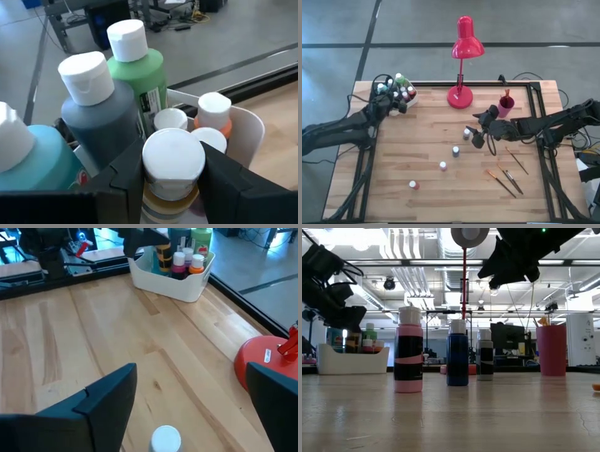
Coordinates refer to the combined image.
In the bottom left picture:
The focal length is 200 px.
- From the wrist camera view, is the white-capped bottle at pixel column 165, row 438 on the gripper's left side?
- Yes
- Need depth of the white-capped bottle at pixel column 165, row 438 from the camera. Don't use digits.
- Eighteen centimetres
